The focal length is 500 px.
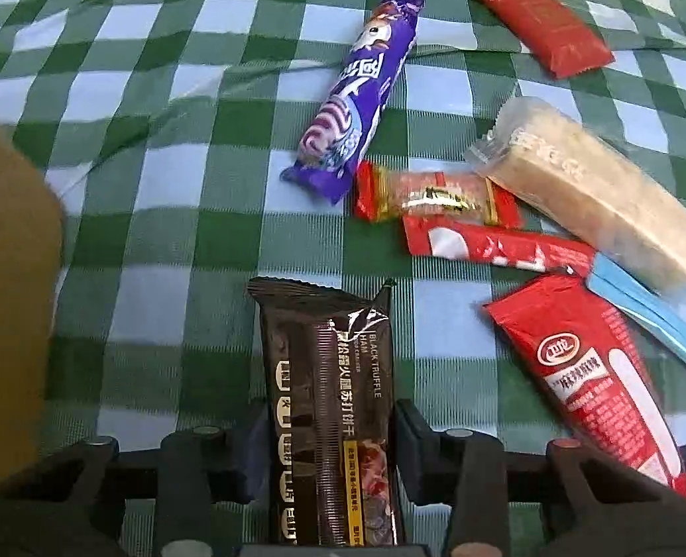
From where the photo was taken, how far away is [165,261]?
182 mm

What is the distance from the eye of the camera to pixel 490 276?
0.188m

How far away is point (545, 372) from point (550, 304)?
28mm

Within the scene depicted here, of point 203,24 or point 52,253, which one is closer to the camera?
point 52,253

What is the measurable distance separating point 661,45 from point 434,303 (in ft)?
0.826

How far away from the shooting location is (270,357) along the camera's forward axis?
0.463ft

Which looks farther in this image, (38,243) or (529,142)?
(529,142)

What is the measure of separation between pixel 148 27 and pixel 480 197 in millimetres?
192

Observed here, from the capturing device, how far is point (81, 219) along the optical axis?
0.614ft

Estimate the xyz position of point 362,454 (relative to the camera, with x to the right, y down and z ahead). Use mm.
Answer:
(6, 50, 135)

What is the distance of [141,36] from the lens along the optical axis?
0.730 feet

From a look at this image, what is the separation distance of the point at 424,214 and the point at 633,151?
12.9 cm

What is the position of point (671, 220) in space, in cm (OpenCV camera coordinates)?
(14.6, -2.6, 18.2)

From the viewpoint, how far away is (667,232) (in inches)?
7.09

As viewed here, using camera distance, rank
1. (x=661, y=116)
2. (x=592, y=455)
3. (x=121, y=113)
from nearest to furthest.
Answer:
(x=592, y=455)
(x=121, y=113)
(x=661, y=116)

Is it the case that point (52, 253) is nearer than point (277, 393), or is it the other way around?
point (277, 393)

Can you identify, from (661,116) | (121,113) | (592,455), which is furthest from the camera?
(661,116)

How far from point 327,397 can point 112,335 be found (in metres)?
0.089

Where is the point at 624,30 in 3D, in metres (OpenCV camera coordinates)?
(0.181, -0.161, 0.251)

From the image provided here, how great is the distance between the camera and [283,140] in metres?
0.203

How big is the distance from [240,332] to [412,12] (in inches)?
6.21

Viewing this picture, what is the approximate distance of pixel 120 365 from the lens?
167 millimetres

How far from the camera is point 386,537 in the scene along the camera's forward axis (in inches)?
5.07
